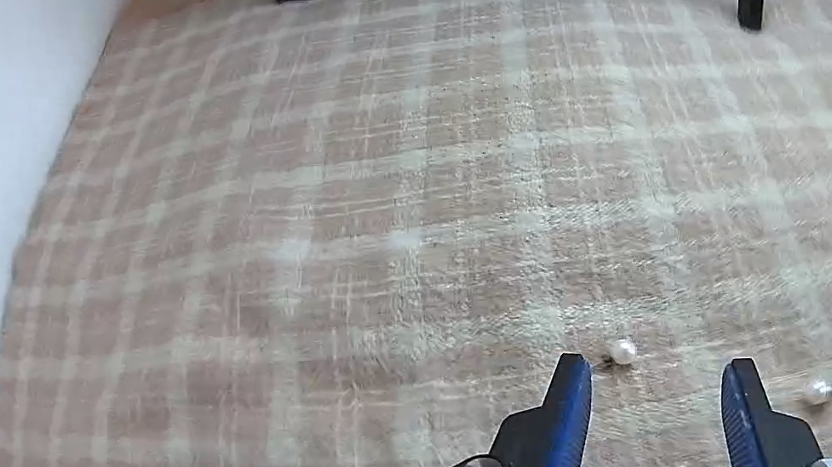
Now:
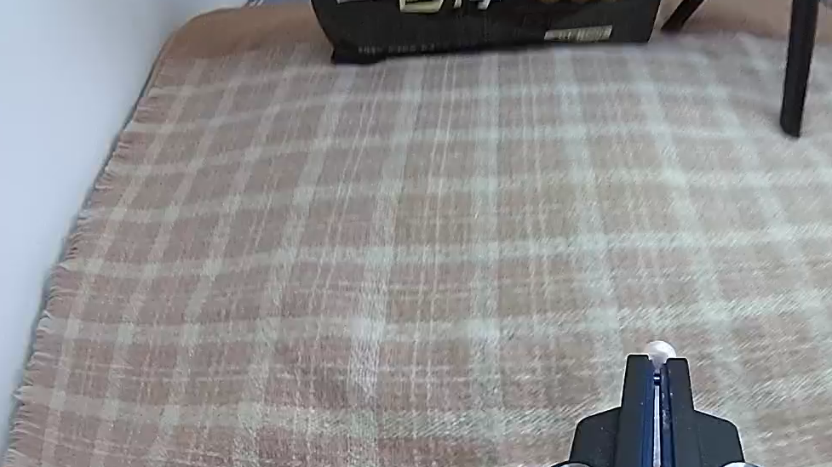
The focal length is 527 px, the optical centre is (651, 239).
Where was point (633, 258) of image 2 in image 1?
[566, 154]
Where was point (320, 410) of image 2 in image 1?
[245, 338]
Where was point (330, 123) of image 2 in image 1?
[270, 57]
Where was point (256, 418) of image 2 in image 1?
[187, 353]
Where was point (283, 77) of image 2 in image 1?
[229, 23]
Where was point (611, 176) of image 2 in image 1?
[548, 74]
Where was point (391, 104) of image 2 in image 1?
[330, 31]
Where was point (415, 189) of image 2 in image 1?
[346, 107]
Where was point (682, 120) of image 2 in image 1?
[629, 17]
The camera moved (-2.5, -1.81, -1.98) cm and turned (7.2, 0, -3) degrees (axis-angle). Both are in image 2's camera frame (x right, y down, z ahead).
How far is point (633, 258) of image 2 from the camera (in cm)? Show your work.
Same point in image 1: (566, 154)
Lens distortion: small
With the camera's turn undone = (566, 154) rotated by (-7.2, 0, 3) degrees = (570, 217)
Parallax in x = 570 - 633 = -63 px
Pixels from centre = 570 - 651 = -81 px
Depth = (focal length * move right - pixels from centre * move ahead) / parallax = (527 * (-2.5) - (-81) * (-1.98)) / (-63) = (-1317.5 - 160.38) / (-63) = -1477.88 / (-63) = 23.5 cm
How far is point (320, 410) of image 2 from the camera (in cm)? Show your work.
Same point in image 1: (245, 338)
Lens distortion: too large to triangulate
Depth ≈ 16.3 cm
